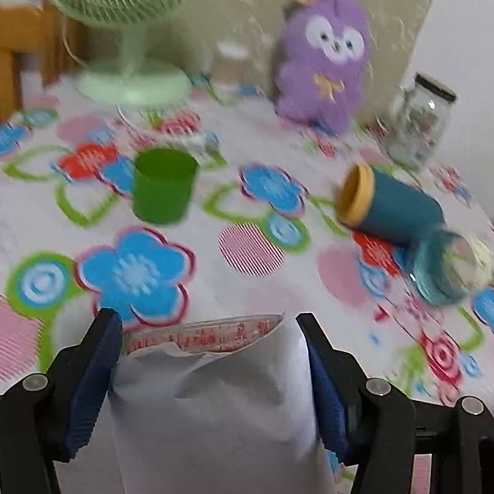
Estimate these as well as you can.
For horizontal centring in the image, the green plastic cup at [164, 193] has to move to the right.
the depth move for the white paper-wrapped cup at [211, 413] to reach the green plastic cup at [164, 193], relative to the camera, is farther
